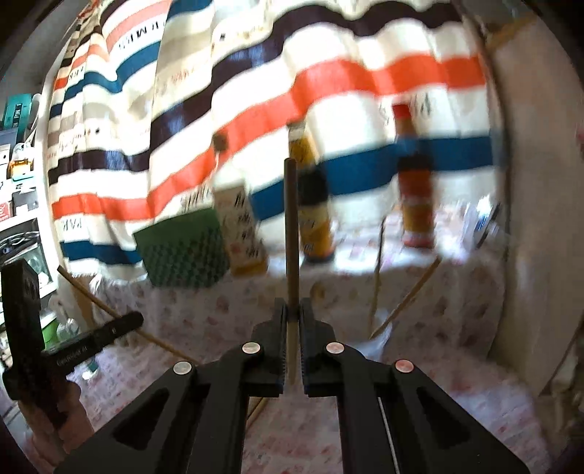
which one is more distant the spot at pixel <269, 221> or the spot at pixel <417, 202>
the spot at pixel <269, 221>

which one is more distant the spot at pixel <111, 230> or the spot at pixel <161, 360>
the spot at pixel <111, 230>

which one is more distant the spot at pixel <150, 364> or the spot at pixel <317, 58>
the spot at pixel <150, 364>

What's the camera's distance to the spot at pixel <150, 376>?
33.2 cm

How far do you reckon the spot at pixel <161, 360> is from the spot at pixel <317, 58>?
62.7 cm

